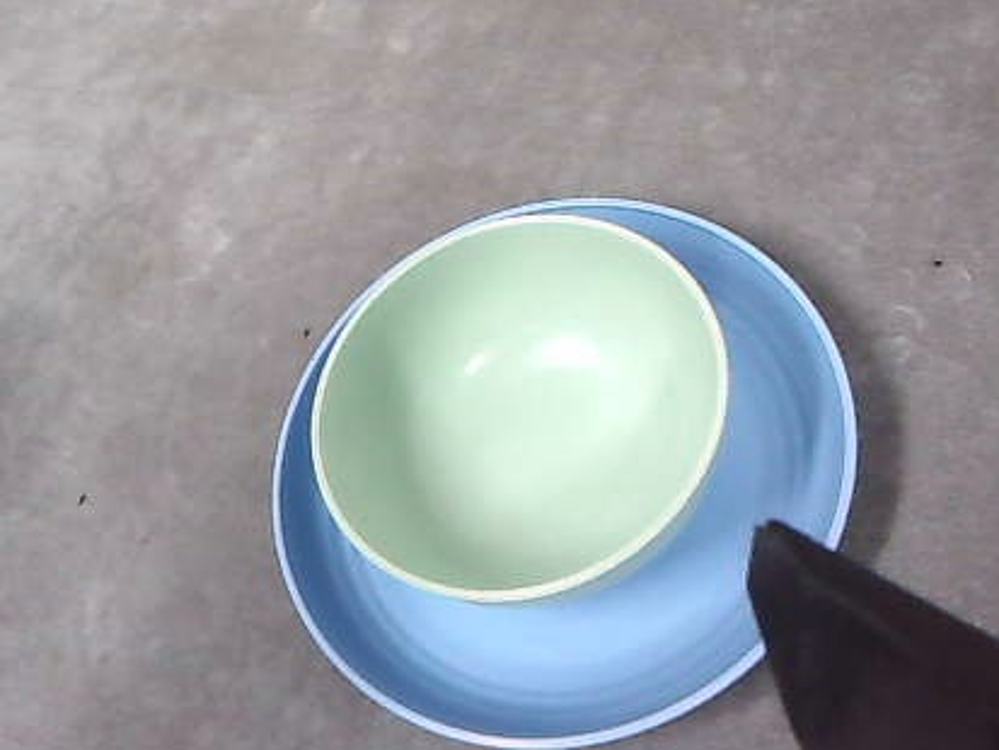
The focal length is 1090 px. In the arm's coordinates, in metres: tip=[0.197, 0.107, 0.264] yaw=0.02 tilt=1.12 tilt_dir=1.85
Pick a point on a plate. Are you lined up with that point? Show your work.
Plate: pixel (777, 448)
Where the gripper would land if lowered vertically: below the image
Error right in the image ≈ 0.037 m
Error up in the image ≈ 0.133 m
Image right, in the arm's axes = (cos(yaw), sin(yaw)) = (cos(0.02), sin(0.02)) = (1.000, 0.020)
Image up, in the arm's axes = (-sin(yaw), cos(yaw)) = (-0.020, 1.000)
Move = error right · image right + error up · image up = 0.037 · (1.000, 0.020) + 0.133 · (-0.020, 1.000) = (0.034, 0.134) m
New position = tip + move = (0.197, 0.107) + (0.034, 0.134) = (0.231, 0.241) m
Length of the move = √(0.034² + 0.134²) = 0.138 m
Lined up (within 0.02 m)? 0.138 ≥ 0.02, so no
